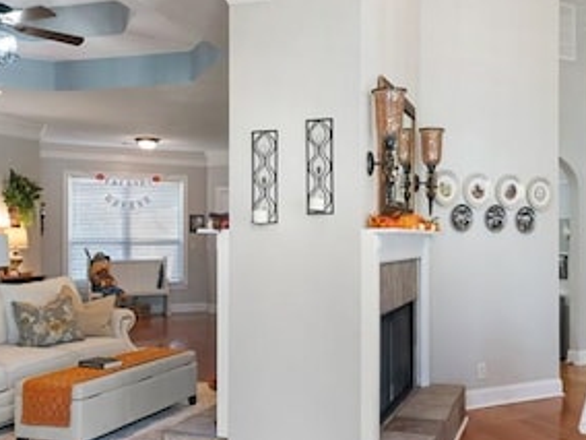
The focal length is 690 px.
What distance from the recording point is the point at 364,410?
3.37 meters

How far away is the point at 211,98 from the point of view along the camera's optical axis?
7800mm

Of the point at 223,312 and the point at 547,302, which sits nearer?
the point at 223,312

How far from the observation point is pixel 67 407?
4.23 m

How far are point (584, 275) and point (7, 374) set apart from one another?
16.7 ft

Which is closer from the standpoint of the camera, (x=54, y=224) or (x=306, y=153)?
(x=306, y=153)

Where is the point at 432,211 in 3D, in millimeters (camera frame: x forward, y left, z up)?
(4960, -1032, 59)

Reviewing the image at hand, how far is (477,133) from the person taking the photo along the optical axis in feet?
17.0

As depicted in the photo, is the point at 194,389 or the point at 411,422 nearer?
the point at 411,422

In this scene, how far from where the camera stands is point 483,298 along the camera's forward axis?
5140 millimetres

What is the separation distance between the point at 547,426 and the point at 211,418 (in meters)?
2.25

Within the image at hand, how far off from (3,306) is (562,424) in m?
4.39

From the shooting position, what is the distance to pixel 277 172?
3.60 m

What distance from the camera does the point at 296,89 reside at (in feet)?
11.7

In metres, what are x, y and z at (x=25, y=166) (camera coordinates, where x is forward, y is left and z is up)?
(10.24, 3.65, 0.73)

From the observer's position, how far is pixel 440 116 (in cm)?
507

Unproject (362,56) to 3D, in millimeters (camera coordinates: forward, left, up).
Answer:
(3454, -357, 810)

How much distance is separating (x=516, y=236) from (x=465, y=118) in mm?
1016

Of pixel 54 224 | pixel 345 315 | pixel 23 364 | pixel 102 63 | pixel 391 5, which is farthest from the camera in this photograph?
pixel 54 224

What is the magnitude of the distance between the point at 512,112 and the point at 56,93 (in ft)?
16.4

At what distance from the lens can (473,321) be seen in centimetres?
509

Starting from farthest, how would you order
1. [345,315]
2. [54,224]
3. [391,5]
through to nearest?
[54,224]
[391,5]
[345,315]

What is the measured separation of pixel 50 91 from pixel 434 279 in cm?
492
